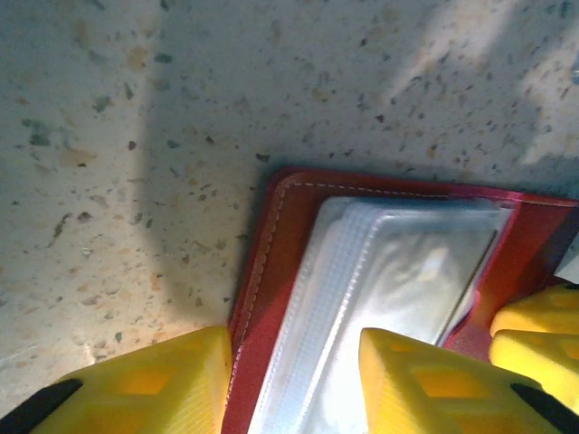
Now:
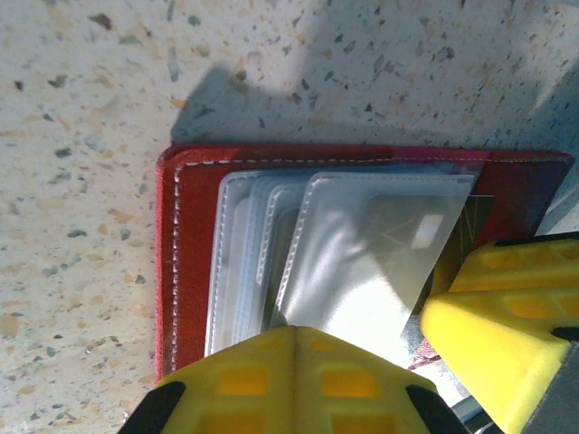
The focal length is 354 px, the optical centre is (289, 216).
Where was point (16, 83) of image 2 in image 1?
[330, 154]
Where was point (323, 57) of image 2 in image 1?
[478, 135]
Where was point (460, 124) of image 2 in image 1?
[546, 176]
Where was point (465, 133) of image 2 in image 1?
[547, 183]
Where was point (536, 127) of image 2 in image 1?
out of view
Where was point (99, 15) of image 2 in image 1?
[380, 115]
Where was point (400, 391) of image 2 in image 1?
on the gripper
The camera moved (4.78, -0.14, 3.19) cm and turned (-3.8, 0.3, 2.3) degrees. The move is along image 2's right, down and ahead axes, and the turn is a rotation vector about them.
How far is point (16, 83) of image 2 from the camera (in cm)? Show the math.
Match in image 1: (330, 154)
Lens distortion: small
With the camera's turn undone = (330, 154) rotated by (3.8, -0.3, -2.3) degrees = (326, 128)
Parallax in x = 326 - 16 = 310 px
Pixels from centre = 326 - 289 = 37 px
Depth = (focal length * move right - pixels from centre * move ahead) / parallax = (354 * 4.78 - 37 * 3.19) / 310 = (1692.12 - 118.03) / 310 = 1574.09 / 310 = 5.1 cm
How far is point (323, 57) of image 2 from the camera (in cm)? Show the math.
Match in image 1: (478, 135)
Lens distortion: small
With the camera's turn undone = (478, 135) rotated by (3.8, -0.3, -2.3) degrees = (475, 102)
Parallax in x = 475 - 323 = 152 px
Pixels from centre = 475 - 289 = 186 px
Depth = (focal length * move right - pixels from centre * move ahead) / parallax = (354 * 4.78 - 186 * 3.19) / 152 = (1692.12 - 593.34) / 152 = 1098.78 / 152 = 7.2 cm
